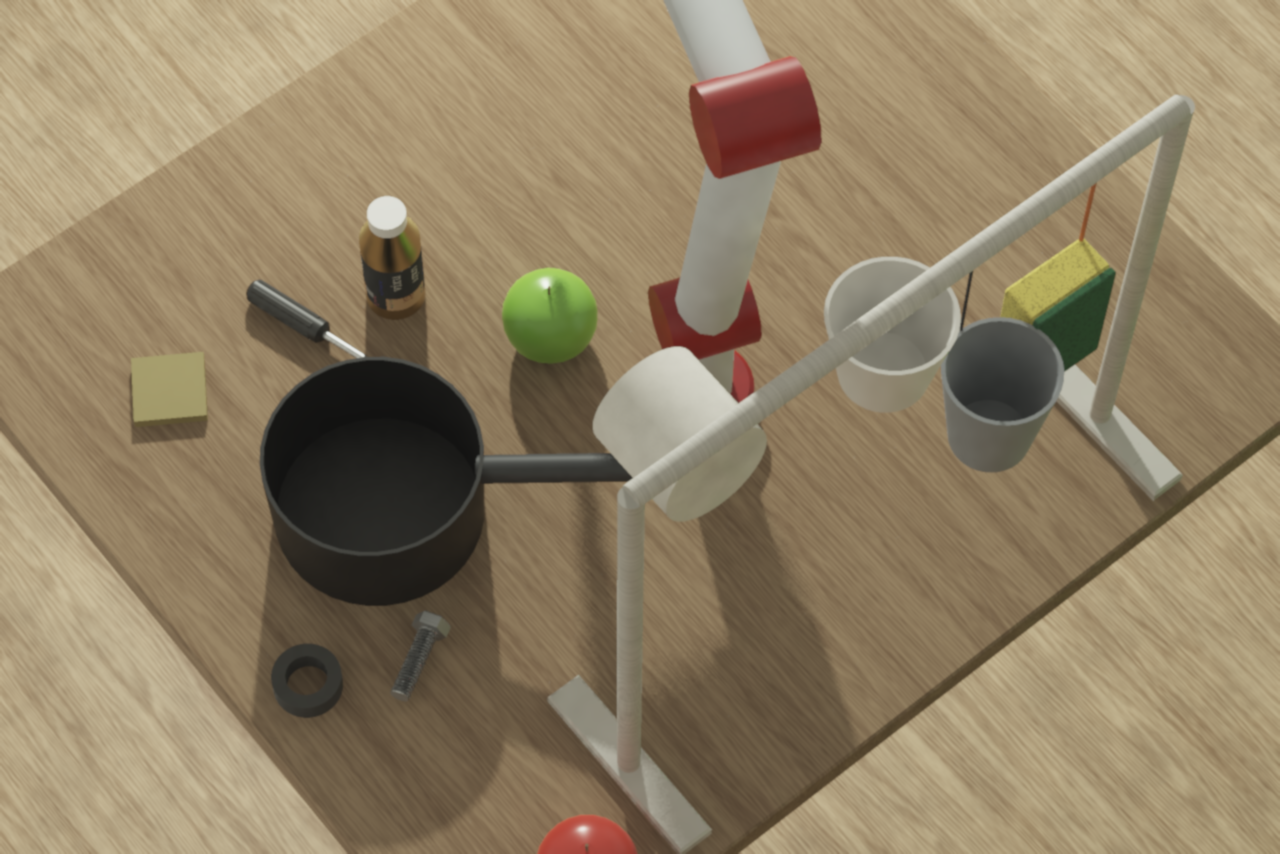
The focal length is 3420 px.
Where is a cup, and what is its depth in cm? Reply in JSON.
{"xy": [998, 391], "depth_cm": 241.9}
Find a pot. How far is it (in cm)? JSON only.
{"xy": [389, 479], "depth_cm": 268.4}
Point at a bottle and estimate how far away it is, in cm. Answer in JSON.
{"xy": [392, 260], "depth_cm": 267.6}
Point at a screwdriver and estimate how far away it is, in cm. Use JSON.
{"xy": [295, 315], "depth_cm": 273.3}
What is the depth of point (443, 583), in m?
2.644
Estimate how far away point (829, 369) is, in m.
2.216
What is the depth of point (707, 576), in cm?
265.0
